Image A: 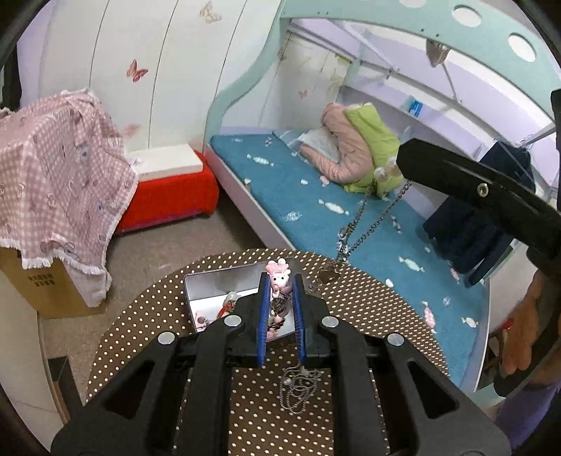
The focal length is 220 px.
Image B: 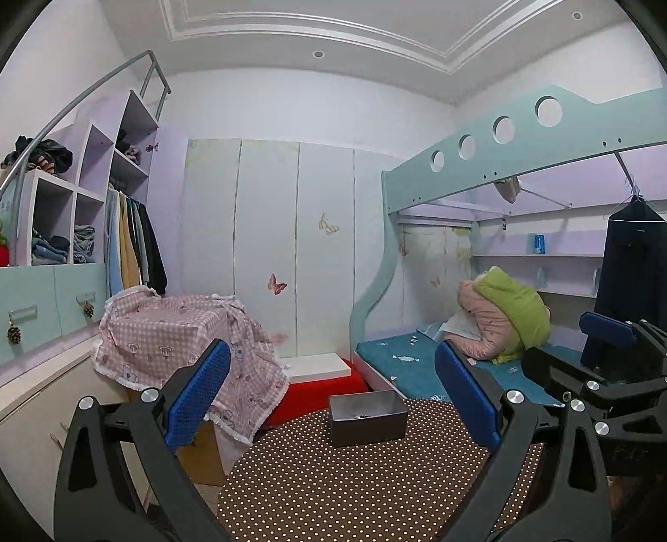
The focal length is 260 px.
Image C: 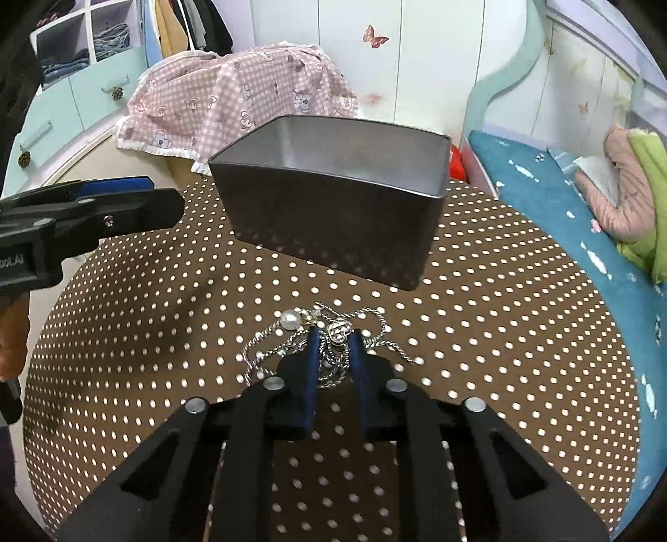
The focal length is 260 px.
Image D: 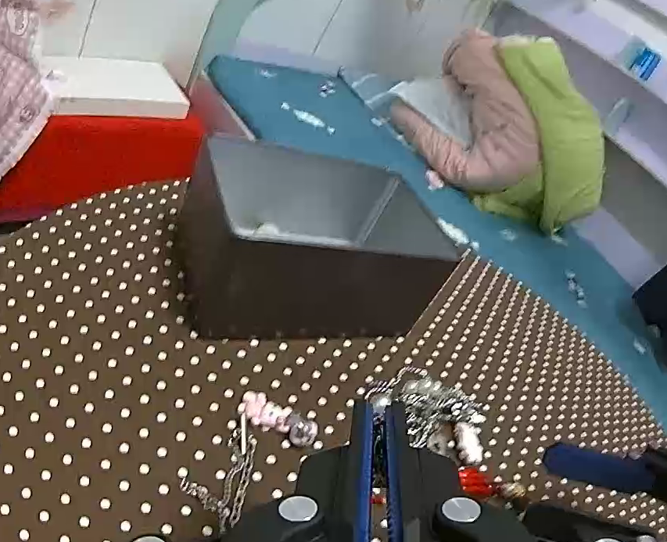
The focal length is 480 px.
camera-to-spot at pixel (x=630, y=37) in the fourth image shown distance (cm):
140.7
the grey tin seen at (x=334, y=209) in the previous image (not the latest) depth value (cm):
12.9
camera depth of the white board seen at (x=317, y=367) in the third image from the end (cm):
148.3
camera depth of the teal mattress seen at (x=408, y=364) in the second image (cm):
137.2
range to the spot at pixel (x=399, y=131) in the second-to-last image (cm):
16.2
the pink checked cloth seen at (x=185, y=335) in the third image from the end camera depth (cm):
78.6
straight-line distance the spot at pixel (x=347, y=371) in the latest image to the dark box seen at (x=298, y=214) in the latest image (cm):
11.8
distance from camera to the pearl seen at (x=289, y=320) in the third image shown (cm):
13.7
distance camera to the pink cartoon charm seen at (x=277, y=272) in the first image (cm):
12.9
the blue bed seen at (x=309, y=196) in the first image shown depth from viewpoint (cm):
109.3
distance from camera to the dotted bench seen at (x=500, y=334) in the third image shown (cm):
12.9
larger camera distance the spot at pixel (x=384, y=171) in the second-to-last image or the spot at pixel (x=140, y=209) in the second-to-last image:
spot at pixel (x=384, y=171) in the second-to-last image
